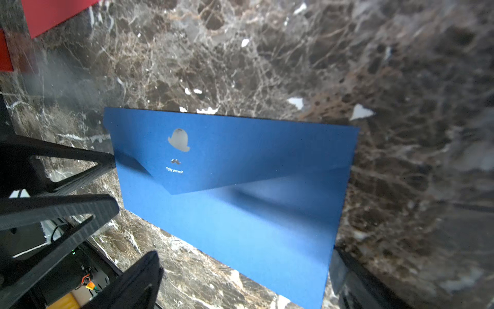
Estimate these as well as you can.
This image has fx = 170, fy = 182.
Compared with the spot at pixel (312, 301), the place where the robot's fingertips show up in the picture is higher.
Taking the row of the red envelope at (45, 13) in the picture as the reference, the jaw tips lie below it.
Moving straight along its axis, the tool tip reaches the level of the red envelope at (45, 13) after 169 mm.
